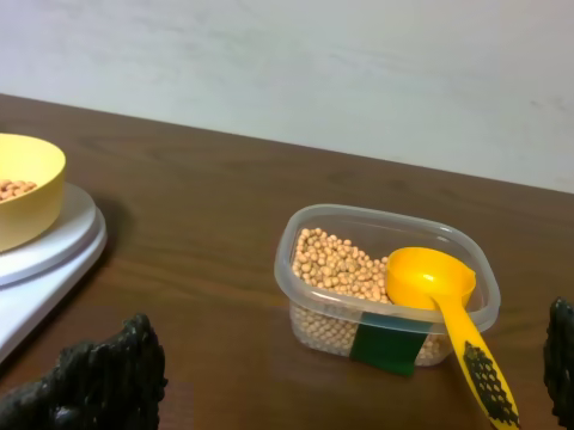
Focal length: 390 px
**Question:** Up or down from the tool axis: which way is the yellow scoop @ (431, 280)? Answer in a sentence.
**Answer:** Go down.

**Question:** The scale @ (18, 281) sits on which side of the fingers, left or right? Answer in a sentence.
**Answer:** For the scale @ (18, 281), it's left.

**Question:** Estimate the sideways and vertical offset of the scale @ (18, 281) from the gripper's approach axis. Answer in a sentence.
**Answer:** It's 22.6 cm left and 8.2 cm down.

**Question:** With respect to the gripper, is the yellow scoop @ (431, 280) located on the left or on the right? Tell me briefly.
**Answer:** Right.

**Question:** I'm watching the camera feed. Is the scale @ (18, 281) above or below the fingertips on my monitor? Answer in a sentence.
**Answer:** In the photo, the scale @ (18, 281) is above the fingertips.

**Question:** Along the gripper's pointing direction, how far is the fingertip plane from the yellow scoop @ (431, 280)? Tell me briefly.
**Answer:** Around 17.5 cm forward.

